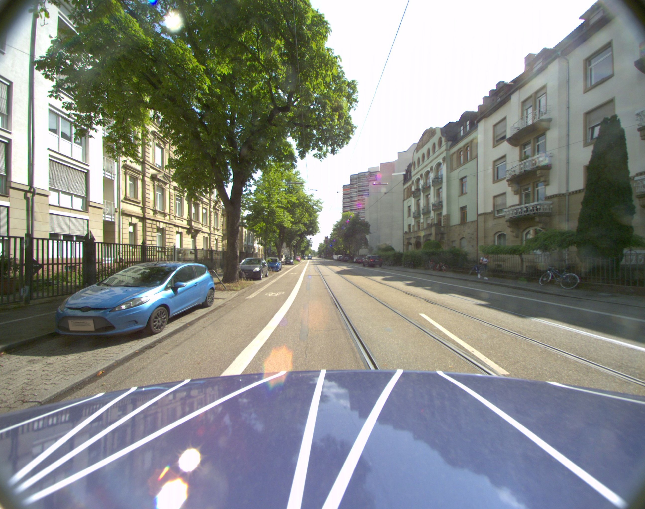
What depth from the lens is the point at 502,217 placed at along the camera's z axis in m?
21.4

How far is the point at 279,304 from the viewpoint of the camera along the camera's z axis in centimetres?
798

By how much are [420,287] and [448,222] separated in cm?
2147

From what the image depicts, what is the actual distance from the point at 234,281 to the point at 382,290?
7.19 m

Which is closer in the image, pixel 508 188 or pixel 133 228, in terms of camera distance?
pixel 133 228

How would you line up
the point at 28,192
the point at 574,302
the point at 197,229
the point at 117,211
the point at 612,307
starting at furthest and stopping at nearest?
the point at 197,229 > the point at 117,211 > the point at 28,192 > the point at 574,302 > the point at 612,307

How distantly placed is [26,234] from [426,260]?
28.4 meters

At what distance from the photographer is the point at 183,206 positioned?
24809 millimetres

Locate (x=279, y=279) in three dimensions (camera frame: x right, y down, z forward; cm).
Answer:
(-324, 165, 1673)

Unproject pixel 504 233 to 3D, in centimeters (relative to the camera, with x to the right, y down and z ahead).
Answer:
(1708, -226, 2140)

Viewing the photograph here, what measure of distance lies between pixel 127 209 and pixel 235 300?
1523 centimetres

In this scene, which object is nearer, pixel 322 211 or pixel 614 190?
pixel 614 190

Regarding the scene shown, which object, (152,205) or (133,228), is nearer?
(133,228)

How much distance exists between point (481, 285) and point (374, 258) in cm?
1840

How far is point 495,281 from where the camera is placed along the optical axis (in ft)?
44.9

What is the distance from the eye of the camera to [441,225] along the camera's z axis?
104 ft

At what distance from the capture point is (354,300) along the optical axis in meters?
8.44

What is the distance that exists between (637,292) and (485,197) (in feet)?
56.7

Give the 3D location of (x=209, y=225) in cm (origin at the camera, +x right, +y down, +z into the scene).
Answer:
(-1576, -441, 3120)

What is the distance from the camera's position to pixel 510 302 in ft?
26.7

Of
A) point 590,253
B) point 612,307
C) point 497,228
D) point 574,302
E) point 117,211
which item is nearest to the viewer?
point 612,307

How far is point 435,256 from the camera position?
933 inches

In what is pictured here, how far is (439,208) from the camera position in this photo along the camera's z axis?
30429 mm
